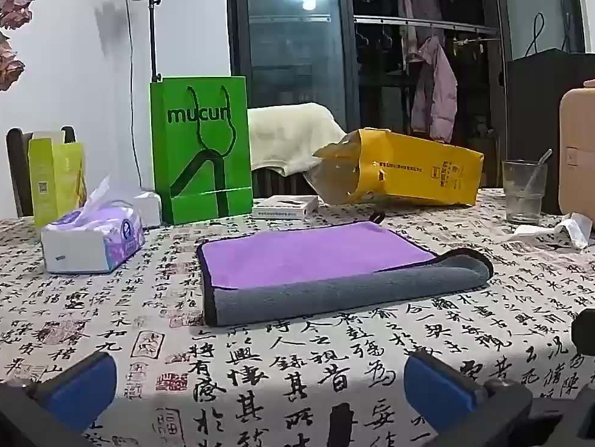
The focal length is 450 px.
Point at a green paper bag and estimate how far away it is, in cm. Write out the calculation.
Location: (201, 142)
Opposite edges: (152, 152), (249, 146)
Size in pixels = sqrt((249 - 152)**2 + (152 - 146)**2) = 97 px
True size ~ 18.6 cm
Distance = focal length * true size / size in pixels = 450 * 18.6 / 97 = 86.3 cm
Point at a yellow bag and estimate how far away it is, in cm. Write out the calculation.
Location: (372, 164)
Opposite edges: (396, 133), (396, 198)
Size in pixels = 198 - 133 = 65 px
True size ~ 11.5 cm
Distance = focal length * true size / size in pixels = 450 * 11.5 / 65 = 79.6 cm
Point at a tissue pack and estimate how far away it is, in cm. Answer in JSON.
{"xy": [87, 241], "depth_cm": 53.1}
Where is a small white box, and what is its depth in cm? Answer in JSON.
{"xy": [292, 208], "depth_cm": 81.2}
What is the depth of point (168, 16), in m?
2.069
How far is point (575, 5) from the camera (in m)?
2.160
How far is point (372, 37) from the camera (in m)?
3.052
